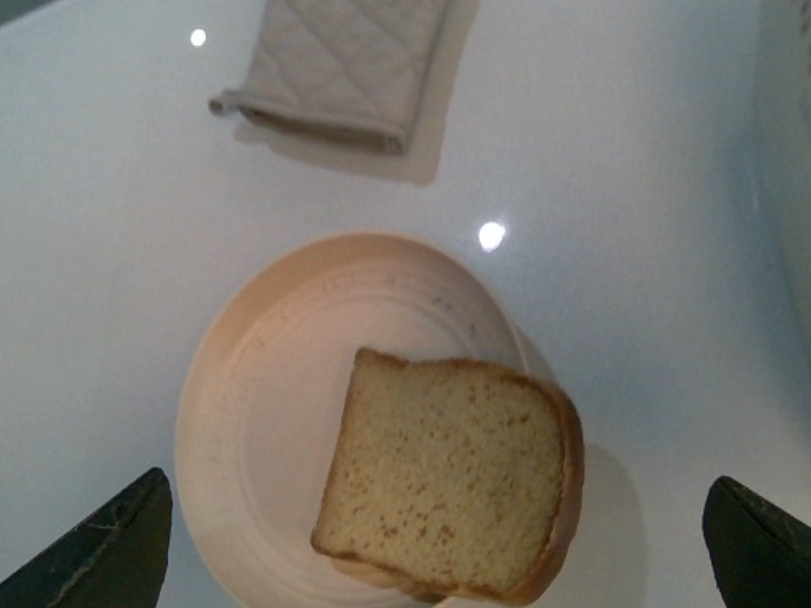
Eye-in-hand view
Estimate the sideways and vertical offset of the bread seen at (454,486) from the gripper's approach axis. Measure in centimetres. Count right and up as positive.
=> [2.4, -13.6]
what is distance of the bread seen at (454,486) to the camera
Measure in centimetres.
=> 30.1
